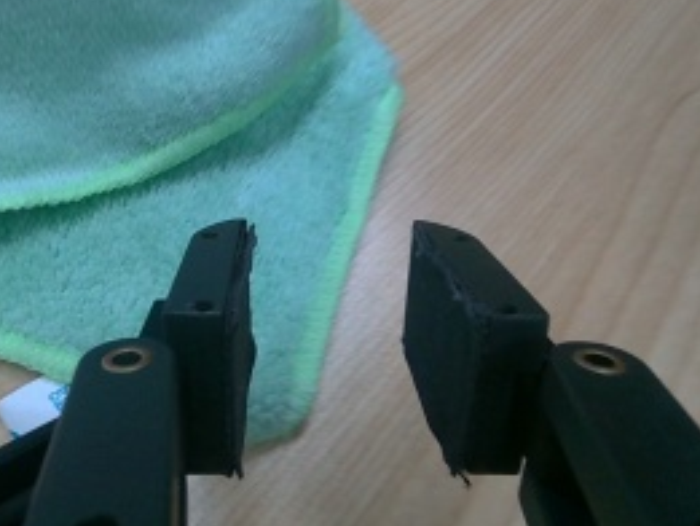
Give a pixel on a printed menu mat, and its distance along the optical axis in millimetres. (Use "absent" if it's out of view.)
absent
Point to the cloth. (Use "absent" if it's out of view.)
(127, 130)
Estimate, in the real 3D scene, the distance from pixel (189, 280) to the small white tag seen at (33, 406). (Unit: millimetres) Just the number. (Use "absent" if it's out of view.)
68
